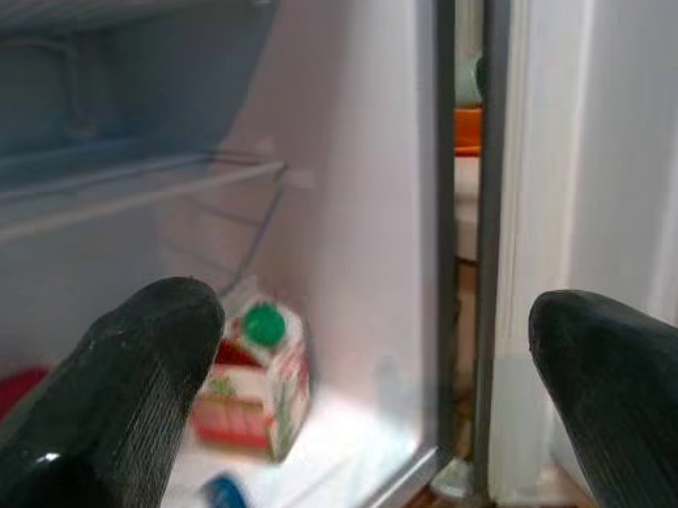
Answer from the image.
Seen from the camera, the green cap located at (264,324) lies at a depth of 355 millimeters.
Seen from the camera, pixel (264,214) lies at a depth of 375 millimeters.
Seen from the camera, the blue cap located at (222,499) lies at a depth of 325 millimeters.
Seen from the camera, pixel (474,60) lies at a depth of 253 millimeters.
